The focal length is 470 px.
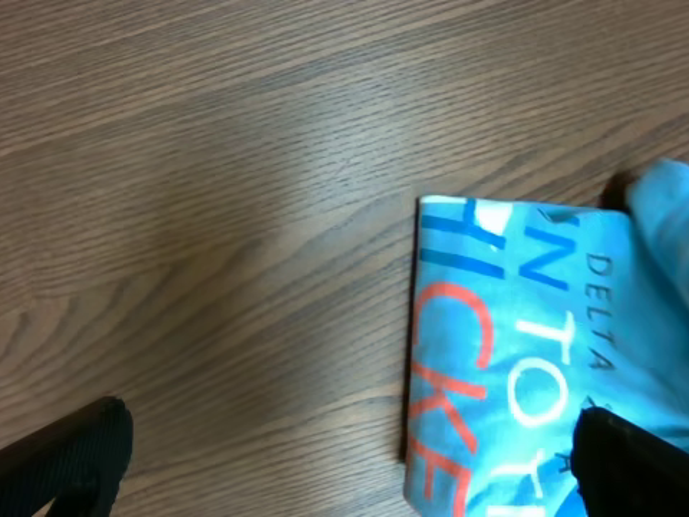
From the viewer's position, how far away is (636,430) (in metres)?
0.079

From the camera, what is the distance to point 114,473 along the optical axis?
9.1 cm

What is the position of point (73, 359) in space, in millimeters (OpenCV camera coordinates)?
(-168, 63, 291)

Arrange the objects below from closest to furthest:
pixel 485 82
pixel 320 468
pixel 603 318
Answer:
pixel 603 318 → pixel 485 82 → pixel 320 468

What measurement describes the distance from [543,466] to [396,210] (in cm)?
17.3

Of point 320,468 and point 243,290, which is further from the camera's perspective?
point 320,468

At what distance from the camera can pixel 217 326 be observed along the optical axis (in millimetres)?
298

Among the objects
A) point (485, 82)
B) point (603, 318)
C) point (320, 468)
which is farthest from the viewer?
point (320, 468)

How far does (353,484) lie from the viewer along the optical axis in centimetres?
32.1

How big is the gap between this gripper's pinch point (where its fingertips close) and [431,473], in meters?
0.204

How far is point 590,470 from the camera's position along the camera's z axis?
0.088 metres

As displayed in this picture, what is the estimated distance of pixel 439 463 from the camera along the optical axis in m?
0.266

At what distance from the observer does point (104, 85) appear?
0.274 m

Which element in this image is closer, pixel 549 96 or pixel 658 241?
pixel 658 241

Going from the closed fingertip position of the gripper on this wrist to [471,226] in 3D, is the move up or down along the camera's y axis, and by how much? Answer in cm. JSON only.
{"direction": "up", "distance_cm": 5.3}

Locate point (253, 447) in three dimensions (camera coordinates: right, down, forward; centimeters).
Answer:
(-6.1, 12.5, 31.0)

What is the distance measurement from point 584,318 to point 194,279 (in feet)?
0.778

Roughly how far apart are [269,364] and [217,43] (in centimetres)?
19.9

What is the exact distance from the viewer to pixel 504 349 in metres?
0.262

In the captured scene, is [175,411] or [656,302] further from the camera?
[175,411]

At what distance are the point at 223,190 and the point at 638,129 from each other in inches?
10.94

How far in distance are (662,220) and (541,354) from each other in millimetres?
115

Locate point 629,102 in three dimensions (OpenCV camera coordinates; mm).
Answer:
(191, -105, 306)

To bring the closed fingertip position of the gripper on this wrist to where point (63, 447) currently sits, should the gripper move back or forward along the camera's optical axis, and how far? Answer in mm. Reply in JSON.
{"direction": "back", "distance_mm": 20}

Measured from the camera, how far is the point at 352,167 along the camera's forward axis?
0.964 ft

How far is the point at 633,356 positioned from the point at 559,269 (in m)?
0.067

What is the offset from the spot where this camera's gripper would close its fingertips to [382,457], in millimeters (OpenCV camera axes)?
(25, 103, 225)
